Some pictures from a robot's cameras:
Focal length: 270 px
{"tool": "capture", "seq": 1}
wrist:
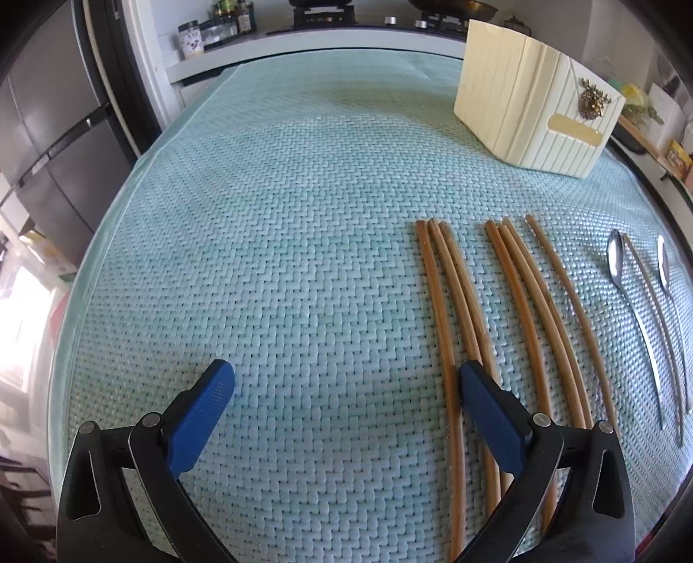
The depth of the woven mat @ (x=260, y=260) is 14.4 cm.
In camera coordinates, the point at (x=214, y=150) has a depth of 21.1 cm.
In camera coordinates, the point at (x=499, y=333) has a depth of 11.8 cm.
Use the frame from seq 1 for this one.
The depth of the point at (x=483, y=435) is 7.9 cm.
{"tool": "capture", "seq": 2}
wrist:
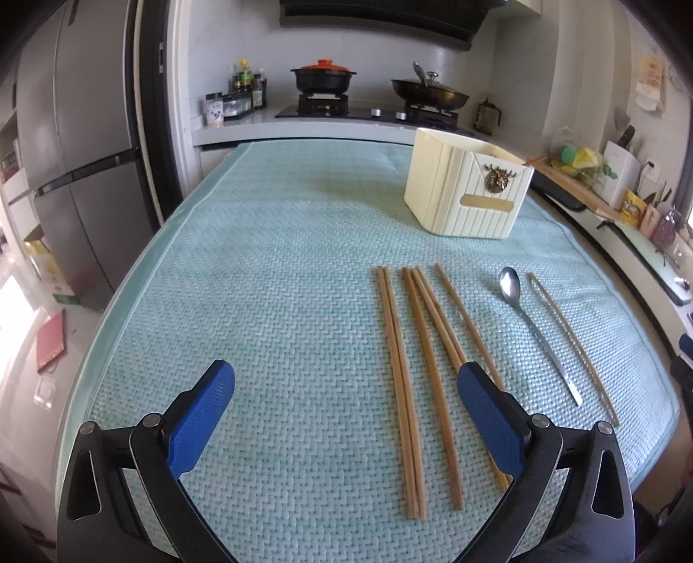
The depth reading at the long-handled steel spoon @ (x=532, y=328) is 23.6 cm.
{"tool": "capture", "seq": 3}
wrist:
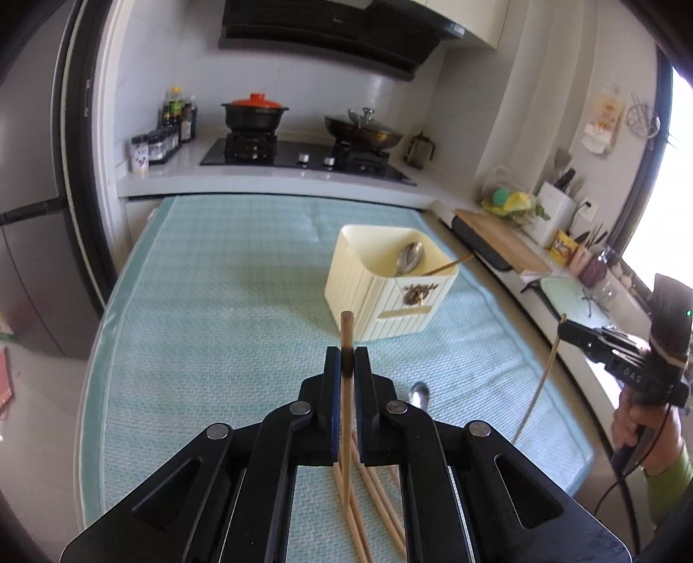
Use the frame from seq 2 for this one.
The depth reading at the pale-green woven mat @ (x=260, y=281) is 25.8 cm.
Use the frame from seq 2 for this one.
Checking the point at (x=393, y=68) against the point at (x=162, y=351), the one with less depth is the point at (x=162, y=351).
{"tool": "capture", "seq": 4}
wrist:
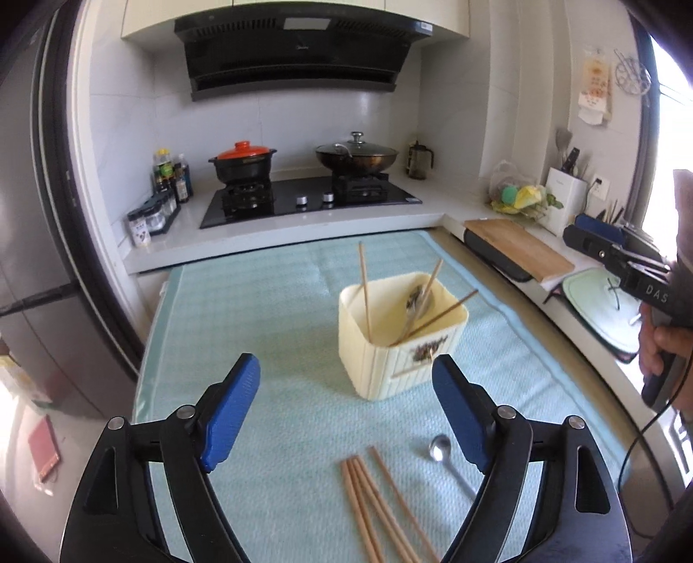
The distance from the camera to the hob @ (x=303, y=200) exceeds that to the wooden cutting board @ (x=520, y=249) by 20.5 cm.
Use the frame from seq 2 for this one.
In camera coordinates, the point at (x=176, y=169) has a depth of 63.1 cm.
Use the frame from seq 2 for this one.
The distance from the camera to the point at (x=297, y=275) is 27.0 cm.
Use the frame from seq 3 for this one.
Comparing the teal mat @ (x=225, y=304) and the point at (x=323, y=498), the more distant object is the teal mat @ (x=225, y=304).
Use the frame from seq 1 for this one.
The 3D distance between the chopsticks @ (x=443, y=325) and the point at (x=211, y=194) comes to 18.1 cm.
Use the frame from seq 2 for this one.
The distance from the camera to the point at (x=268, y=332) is 21.6 cm.
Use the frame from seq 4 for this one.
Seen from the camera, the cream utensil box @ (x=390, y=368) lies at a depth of 32.9 cm.
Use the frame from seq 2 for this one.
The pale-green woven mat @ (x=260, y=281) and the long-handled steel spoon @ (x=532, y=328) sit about 29.3 cm from each other.
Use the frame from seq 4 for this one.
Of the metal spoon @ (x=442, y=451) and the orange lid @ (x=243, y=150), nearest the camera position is the metal spoon.
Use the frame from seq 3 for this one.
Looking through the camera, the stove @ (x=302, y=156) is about 78.8 cm away.
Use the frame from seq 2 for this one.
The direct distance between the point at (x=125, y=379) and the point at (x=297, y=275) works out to 19.7 cm.
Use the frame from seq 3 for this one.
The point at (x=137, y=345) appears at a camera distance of 28.4 cm.
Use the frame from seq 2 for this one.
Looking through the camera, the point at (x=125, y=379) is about 15.8 cm away.
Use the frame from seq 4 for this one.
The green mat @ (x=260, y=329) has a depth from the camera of 48.9 cm.
